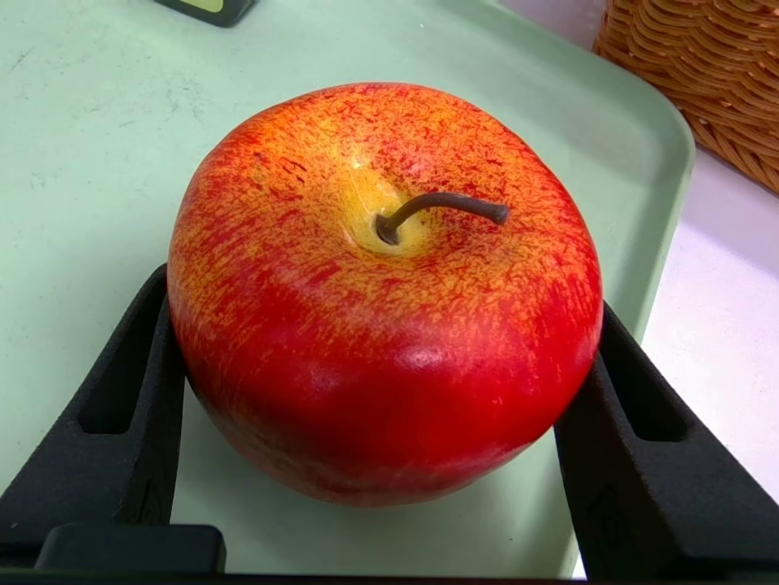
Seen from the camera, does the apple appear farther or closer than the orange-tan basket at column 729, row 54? Closer
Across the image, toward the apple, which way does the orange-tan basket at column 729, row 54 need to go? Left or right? Left
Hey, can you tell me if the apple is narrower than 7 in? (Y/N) Y
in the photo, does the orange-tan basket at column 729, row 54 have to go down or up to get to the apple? Down
